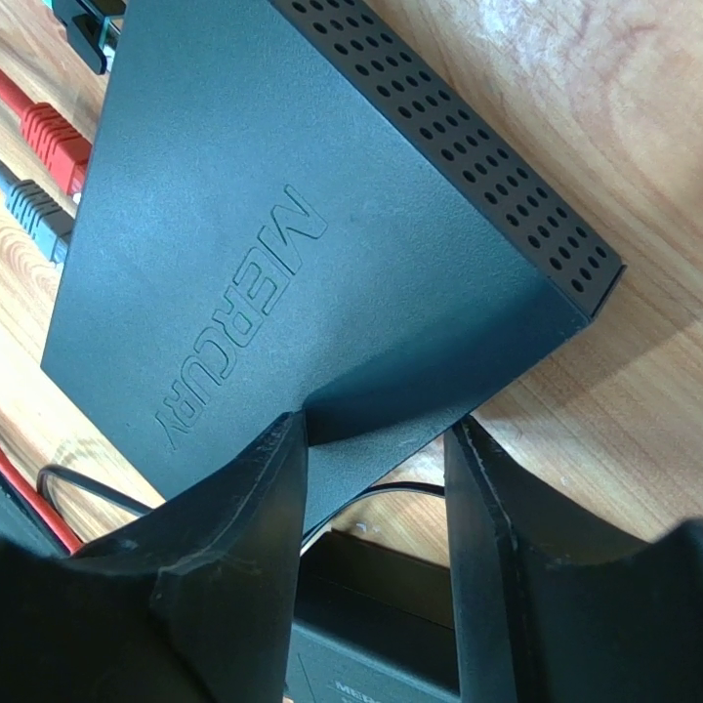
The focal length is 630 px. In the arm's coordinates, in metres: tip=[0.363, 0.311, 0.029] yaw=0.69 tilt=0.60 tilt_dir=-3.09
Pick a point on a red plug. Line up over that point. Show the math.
Red plug: pixel (60, 144)
Going straight down, the gripper lands at: (373, 421)
Error right in the picture ≈ -0.094 m
Error up in the picture ≈ 0.054 m
Picture right, in the arm's axes = (cos(yaw), sin(yaw)) = (cos(0.69), sin(0.69)) = (0.771, 0.637)
Picture up, in the arm's axes = (-sin(yaw), cos(yaw)) = (-0.637, 0.771)
Move = error right × picture right + error up × picture up = -0.094 × (0.771, 0.637) + 0.054 × (-0.637, 0.771) = (-0.107, -0.018) m
Goal = tip + move = (0.363, 0.311) + (-0.107, -0.018) = (0.256, 0.293) m
Length of the move = √((-0.107)² + (-0.018)²) = 0.109 m
Lined up already (within 0.02 m)? 0.109 ≥ 0.02, so no
